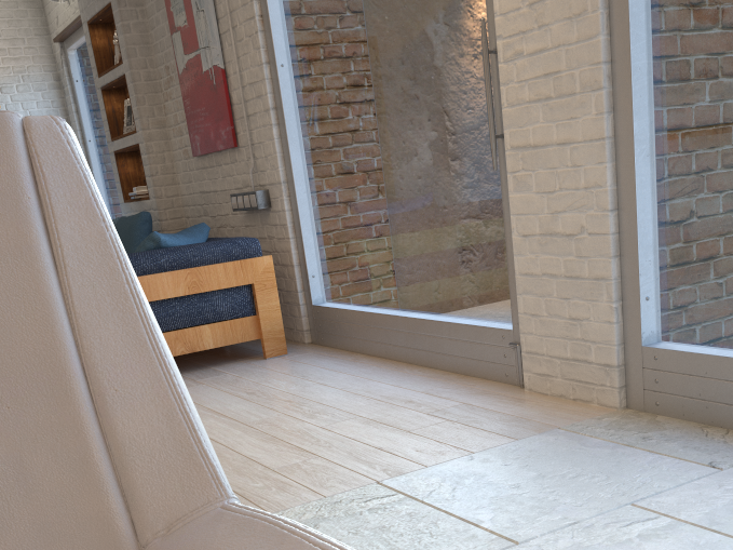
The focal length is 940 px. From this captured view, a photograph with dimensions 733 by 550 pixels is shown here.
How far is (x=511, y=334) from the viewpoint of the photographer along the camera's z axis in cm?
376

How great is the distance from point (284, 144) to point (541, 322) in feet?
7.45

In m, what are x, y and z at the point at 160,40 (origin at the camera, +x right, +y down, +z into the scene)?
(-1.33, -1.46, 6.65)

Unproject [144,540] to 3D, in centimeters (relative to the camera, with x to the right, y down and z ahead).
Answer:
(-27, 32, 111)

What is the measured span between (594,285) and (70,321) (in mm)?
2357

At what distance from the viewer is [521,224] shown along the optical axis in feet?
11.7

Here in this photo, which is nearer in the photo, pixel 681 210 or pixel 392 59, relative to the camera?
pixel 681 210

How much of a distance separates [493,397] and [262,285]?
1.86m

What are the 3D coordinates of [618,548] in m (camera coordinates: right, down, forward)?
(0.57, 0.61, 2.05)

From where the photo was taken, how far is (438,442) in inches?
122

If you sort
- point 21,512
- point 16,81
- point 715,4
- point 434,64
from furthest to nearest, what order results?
point 16,81 → point 434,64 → point 715,4 → point 21,512

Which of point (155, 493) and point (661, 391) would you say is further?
point (661, 391)

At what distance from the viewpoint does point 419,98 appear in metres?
4.23

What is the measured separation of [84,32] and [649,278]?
5592 millimetres

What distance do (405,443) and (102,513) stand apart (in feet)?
6.87

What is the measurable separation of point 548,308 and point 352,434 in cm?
85

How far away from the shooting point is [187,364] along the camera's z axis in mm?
5306

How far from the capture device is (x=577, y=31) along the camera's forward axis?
3.19 m

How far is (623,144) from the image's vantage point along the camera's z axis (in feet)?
10.2

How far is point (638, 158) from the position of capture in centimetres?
308

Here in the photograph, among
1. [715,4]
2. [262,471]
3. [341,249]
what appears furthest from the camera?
[341,249]

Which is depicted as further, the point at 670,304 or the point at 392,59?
the point at 392,59

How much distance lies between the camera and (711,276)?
292 cm
